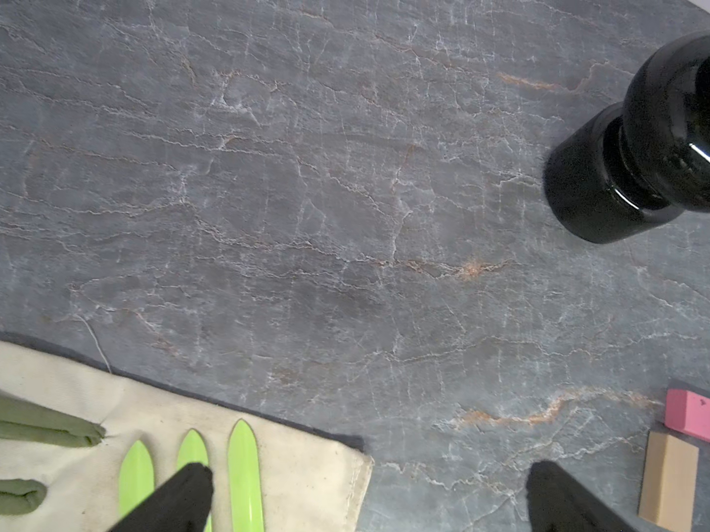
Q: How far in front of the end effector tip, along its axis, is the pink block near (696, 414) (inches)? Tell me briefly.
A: Around 4.8 inches to go.
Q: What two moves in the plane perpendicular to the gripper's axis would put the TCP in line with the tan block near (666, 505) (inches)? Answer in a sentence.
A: The alignment correction needed for the tan block near (666, 505) in the end effector's frame is 8.3 inches right and 5.6 inches down.
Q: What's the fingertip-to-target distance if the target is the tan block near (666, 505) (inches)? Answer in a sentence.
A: The fingertips are 10.5 inches from the tan block near (666, 505).
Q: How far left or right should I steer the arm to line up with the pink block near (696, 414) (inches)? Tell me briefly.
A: 9.8 inches right, more or less.
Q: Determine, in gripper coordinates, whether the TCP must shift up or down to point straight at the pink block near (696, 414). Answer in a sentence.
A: In the gripper frame, pointing straight at the pink block near (696, 414) requires the gripper to move down.
